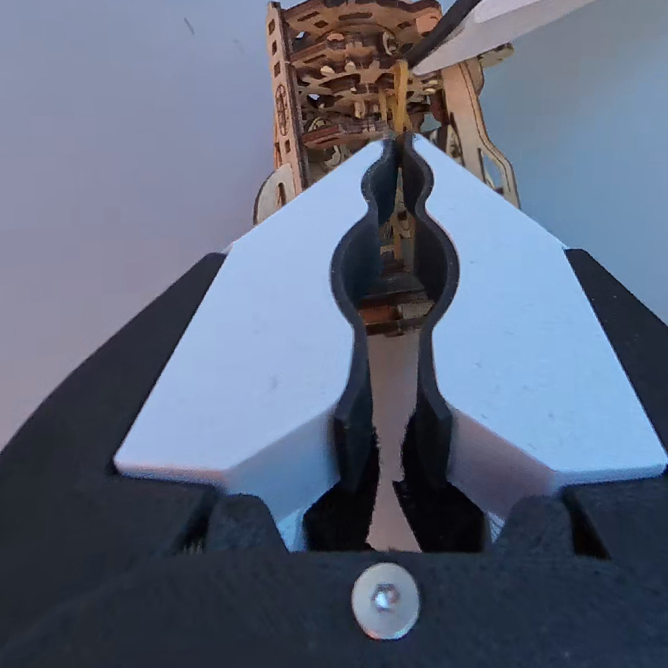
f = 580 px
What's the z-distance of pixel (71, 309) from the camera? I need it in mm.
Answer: 217 millimetres
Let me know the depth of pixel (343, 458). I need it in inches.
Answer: 3 inches
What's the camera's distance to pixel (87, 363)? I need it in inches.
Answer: 3 inches
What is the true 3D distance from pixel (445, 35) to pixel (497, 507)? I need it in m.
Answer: 0.10 metres
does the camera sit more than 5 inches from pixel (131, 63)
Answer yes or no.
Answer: yes
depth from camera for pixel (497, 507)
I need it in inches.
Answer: 3 inches
